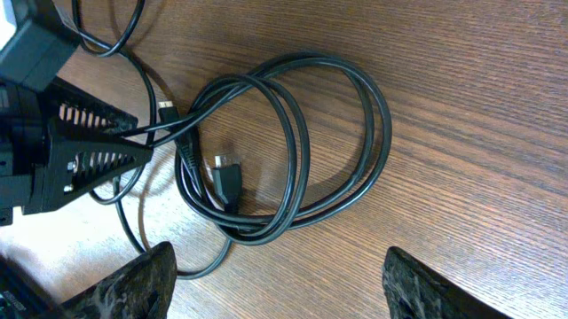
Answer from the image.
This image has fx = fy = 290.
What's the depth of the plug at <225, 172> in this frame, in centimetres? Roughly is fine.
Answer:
23 centimetres.
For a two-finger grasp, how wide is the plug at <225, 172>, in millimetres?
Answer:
22 millimetres.
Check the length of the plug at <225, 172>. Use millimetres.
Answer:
47 millimetres.
